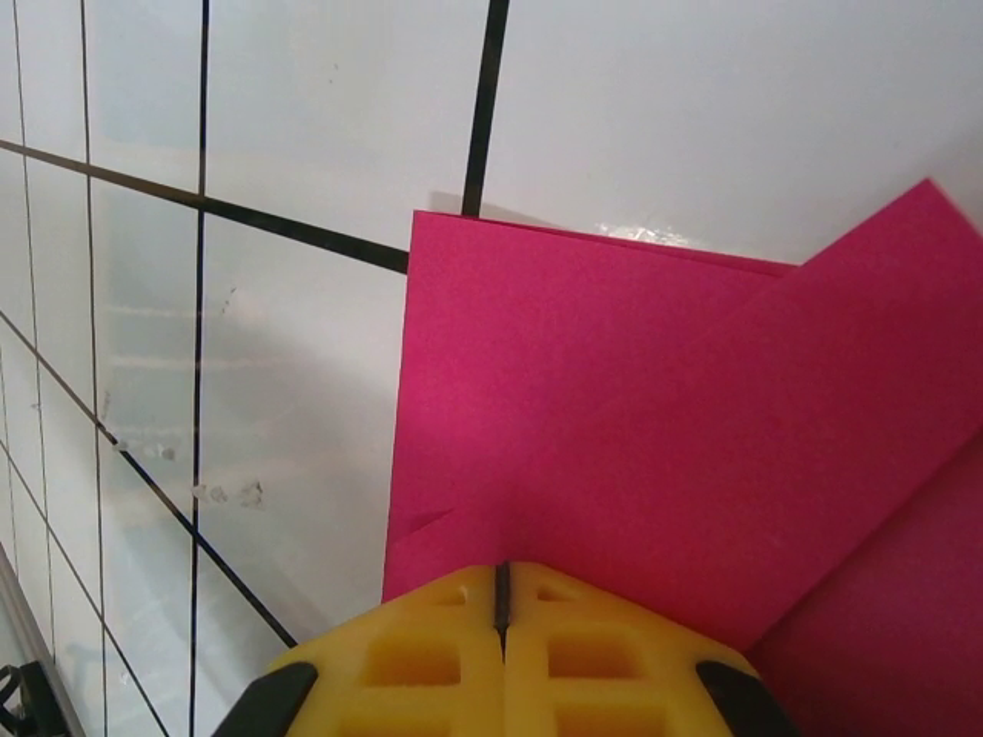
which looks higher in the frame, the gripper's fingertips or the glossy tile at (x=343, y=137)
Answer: the glossy tile at (x=343, y=137)
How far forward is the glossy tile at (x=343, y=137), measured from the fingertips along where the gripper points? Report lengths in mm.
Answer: 54
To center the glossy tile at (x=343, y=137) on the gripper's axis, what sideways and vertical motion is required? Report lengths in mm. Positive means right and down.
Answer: -30, -62
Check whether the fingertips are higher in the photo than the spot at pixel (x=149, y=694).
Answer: yes
